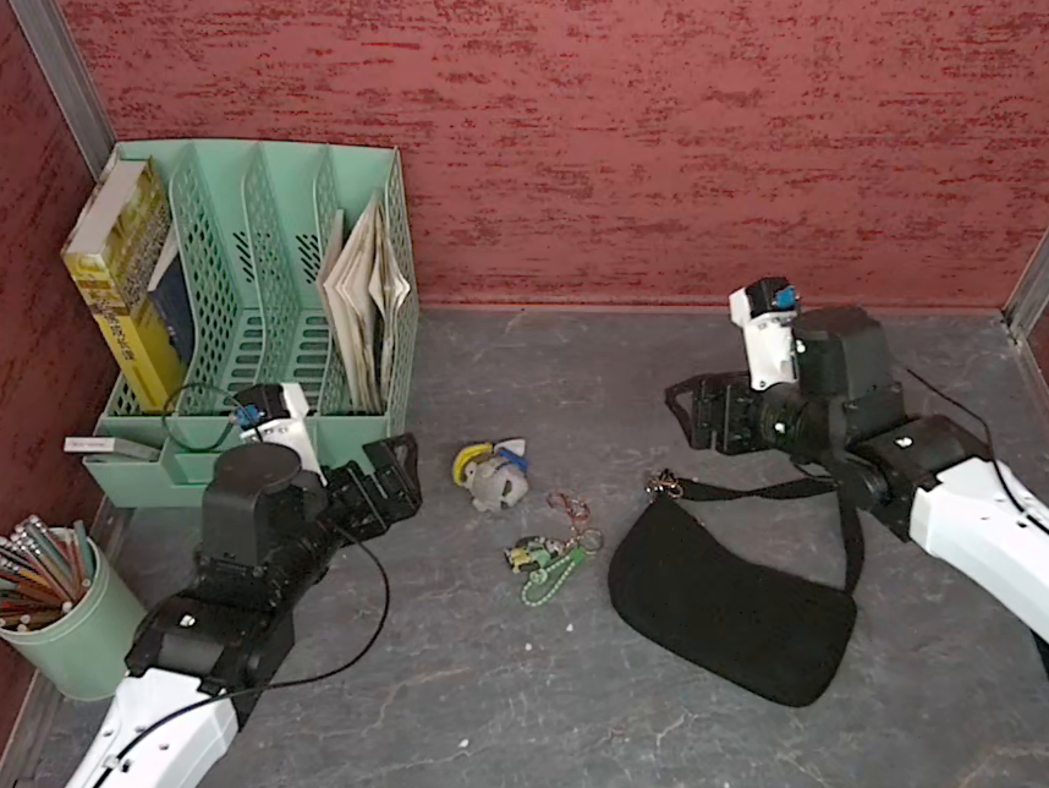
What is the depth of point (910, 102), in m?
1.019
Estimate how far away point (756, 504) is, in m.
1.043
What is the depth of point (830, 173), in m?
1.100
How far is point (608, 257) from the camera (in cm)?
120.3
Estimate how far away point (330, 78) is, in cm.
99.6
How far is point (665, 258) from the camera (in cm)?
120.5
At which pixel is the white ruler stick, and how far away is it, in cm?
(72, 444), 86.9 cm
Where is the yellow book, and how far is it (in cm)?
(115, 246), 93.3 cm
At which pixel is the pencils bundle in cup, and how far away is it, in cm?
(31, 574), 82.7 cm
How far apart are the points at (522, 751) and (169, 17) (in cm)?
84.2
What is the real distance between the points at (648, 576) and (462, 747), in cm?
26.5
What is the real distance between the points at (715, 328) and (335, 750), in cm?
71.5
